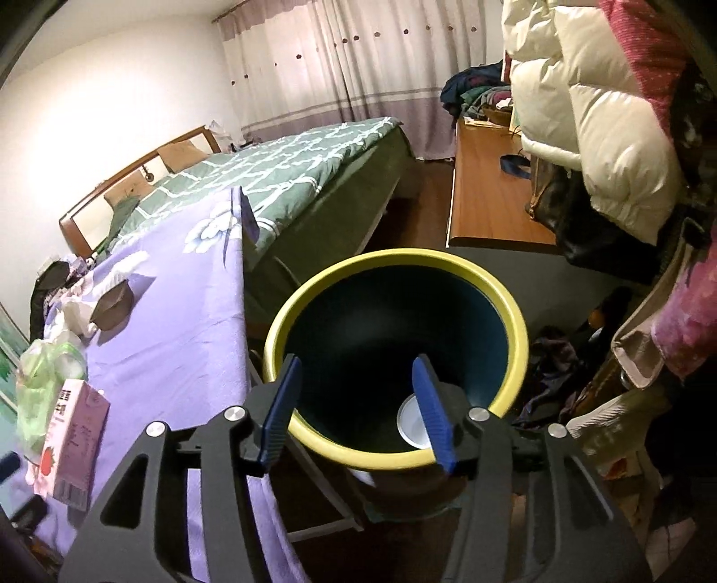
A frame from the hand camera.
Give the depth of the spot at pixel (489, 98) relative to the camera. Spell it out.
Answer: one hundred thirty-two centimetres
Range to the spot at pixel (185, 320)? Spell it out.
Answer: twenty-three centimetres
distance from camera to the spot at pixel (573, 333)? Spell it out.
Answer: fifty-one centimetres
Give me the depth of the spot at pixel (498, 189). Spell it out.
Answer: sixty-four centimetres
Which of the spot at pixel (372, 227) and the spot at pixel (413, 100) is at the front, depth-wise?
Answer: the spot at pixel (372, 227)
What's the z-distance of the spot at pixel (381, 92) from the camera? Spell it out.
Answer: two hundred twenty centimetres
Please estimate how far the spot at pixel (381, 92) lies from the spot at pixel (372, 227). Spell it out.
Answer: one hundred ninety-two centimetres
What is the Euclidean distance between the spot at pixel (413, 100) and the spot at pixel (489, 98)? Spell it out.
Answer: one hundred four centimetres
